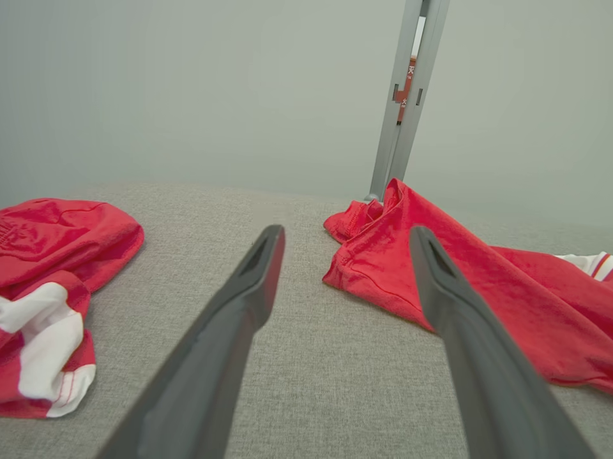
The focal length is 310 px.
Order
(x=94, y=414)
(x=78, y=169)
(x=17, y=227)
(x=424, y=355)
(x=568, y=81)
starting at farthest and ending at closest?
(x=78, y=169) > (x=568, y=81) > (x=17, y=227) > (x=424, y=355) > (x=94, y=414)

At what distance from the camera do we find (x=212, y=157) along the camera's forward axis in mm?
733

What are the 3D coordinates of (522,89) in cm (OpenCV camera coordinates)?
(46.4, -30.3, 61.8)

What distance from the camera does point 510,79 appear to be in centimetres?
60.9

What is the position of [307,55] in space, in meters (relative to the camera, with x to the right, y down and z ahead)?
(0.002, -0.350, 0.613)

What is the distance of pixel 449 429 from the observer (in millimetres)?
183

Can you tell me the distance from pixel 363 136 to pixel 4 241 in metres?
0.609

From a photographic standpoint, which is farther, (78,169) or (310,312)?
(78,169)

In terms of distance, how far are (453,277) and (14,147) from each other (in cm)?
98.7

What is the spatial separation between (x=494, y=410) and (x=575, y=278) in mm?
240

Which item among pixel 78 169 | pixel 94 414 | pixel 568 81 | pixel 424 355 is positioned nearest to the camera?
pixel 94 414

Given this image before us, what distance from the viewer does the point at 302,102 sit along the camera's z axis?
2.167 ft

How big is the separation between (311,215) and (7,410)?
29.6 cm

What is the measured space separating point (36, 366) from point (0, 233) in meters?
0.141

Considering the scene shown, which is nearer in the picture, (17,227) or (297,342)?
(297,342)

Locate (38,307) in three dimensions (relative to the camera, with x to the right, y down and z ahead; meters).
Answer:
(-0.166, 0.048, 0.203)

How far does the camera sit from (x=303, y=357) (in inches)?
8.61

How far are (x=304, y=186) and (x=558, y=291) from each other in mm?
597

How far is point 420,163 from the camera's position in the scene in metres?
0.718

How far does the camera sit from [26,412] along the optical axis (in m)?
0.180

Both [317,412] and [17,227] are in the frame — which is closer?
[317,412]

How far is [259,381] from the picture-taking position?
0.204m

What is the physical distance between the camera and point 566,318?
0.679ft
